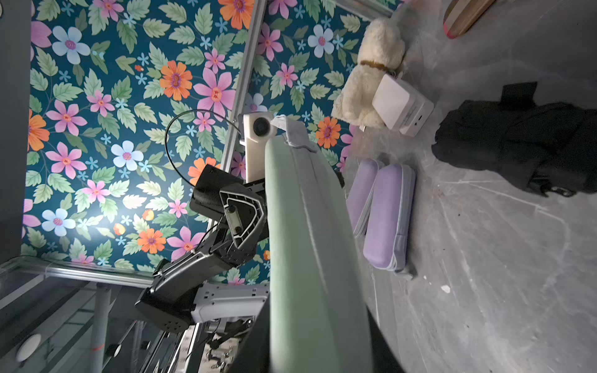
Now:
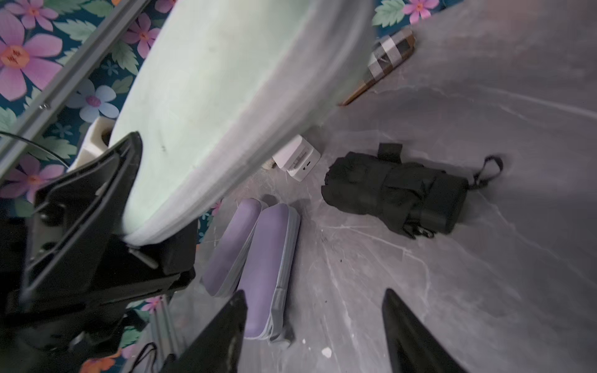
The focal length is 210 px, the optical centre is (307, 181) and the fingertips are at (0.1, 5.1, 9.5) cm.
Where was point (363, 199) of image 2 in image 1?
[479, 156]
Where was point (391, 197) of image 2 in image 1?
[513, 153]
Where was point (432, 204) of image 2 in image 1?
[568, 160]
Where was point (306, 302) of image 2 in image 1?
[425, 248]
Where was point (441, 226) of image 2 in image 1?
[579, 185]
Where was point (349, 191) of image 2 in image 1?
[462, 149]
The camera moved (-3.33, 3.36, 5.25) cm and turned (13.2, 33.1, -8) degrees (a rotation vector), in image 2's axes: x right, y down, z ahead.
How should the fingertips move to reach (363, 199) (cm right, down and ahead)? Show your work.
Same point in image 1: (479, 156)
Lens distortion: small
Corrected for the turn = (479, 156) rotated by (-13.2, -33.1, 8) degrees = (329, 217)
Parallax in x = 329 − 363 = -34 px
Pixels from centre = 329 − 307 = 22 px
Depth = (focal length × move right − pixels from centre × move ahead) / parallax = (210 × (-3.33) − 22 × 5.25) / (-34) = (-699.3 − 115.5) / (-34) = -814.8 / (-34) = 24.0 cm
Right of the camera ≈ 6.4 cm
Down from the camera ≈ 1.9 cm
Offset = (right, down, depth) − fingertips = (6.4, 1.9, 24.0) − (0.1, 5.1, 9.5) = (6.3, -3.2, 14.5) cm
Is that point where the fingertips would close? no
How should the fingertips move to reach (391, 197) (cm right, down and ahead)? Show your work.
Same point in image 1: (513, 153)
Lens distortion: small
Corrected for the turn = (513, 153) rotated by (-13.2, -33.1, 8) degrees = (348, 218)
Parallax in x = 348 − 391 = -43 px
Pixels from centre = 348 − 307 = 41 px
Depth = (focal length × move right − pixels from centre × move ahead) / parallax = (210 × (-3.33) − 41 × 5.25) / (-43) = (-699.3 − 215.25) / (-43) = -914.55 / (-43) = 21.3 cm
Right of the camera = (x − centre x) × depth / focal length = (391 − 307) × 21.3 / 210 = 8.5 cm
Down from the camera = (y − centre y) × depth / focal length = (197 − 181) × 21.3 / 210 = 1.6 cm
Offset = (right, down, depth) − fingertips = (8.5, 1.6, 21.3) − (0.1, 5.1, 9.5) = (8.4, -3.5, 11.8) cm
Is that point where the fingertips would close? no
